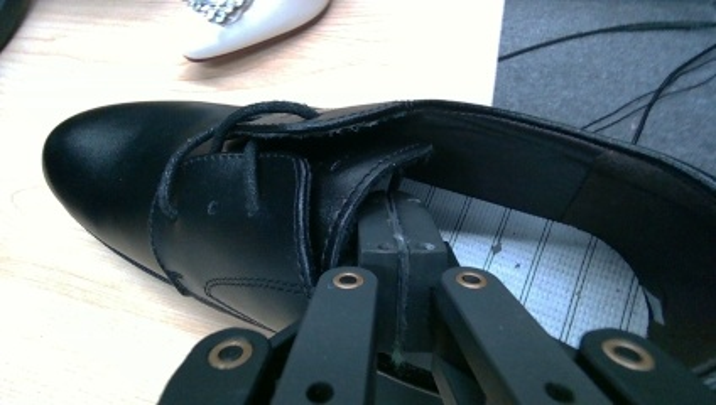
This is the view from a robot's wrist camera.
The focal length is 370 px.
In camera coordinates, the shoe at (127, 161) has a depth of 15.5 cm.
In camera coordinates, the point at (676, 107) has a depth of 95.1 cm.
In camera coordinates, the point at (78, 17) has a depth of 29.7 cm.
In camera coordinates, the point at (451, 356) has a depth of 7.3 cm.
In camera coordinates, the point at (235, 132) has a depth of 11.5 cm.
In camera coordinates, the point at (21, 345) has a depth of 18.6 cm.
The distance separating the point at (198, 172) and the shoe at (127, 161) is roughly 5.7 cm.
Checking the point at (466, 75) against the point at (198, 172), the one with less depth is the point at (198, 172).
